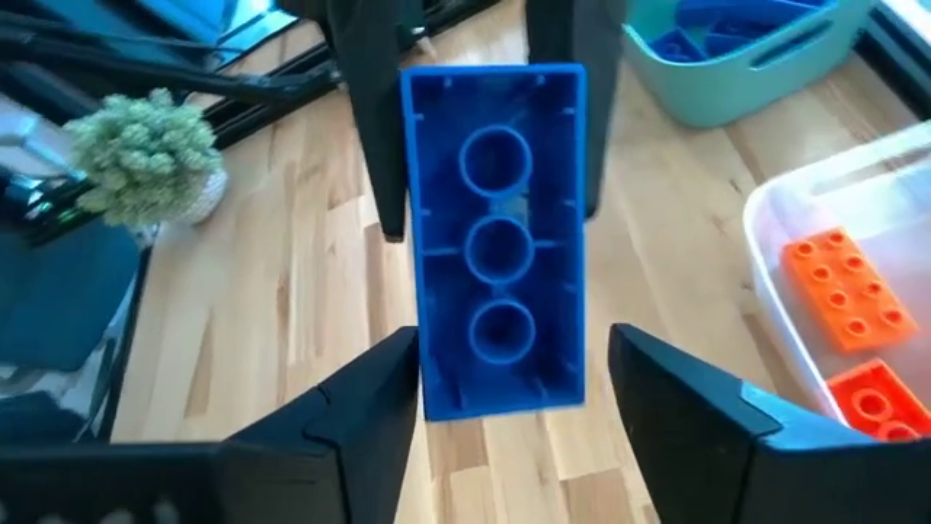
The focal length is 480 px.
Is the claim 'the long blue block at column 492, row 115 is nearer the camera than the small orange block at column 861, row 313' true?
[A] yes
[B] no
A
If the robot finishes with the small orange block at column 861, row 313 and moves on to the long blue block at column 492, row 115, is its sideways motion in the image to the right or left?
[A] right
[B] left
B
Would a left-to-right scan of this photo reach the long blue block at column 492, row 115 before the small orange block at column 861, row 313?
[A] yes
[B] no
A
With only the camera's flash as light, would the small orange block at column 861, row 313 receive more flash light than the long blue block at column 492, row 115?
[A] no
[B] yes
A
